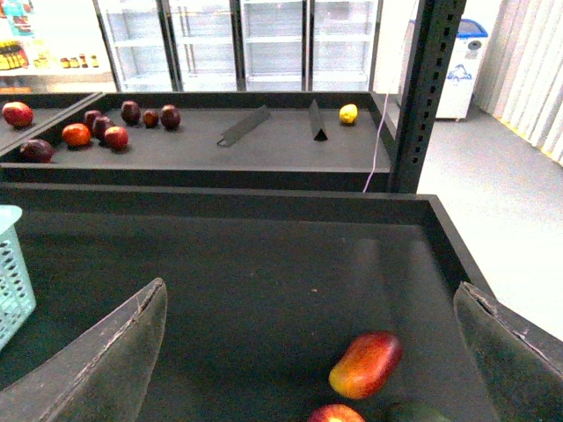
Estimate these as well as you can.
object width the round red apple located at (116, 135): 7.2 cm.
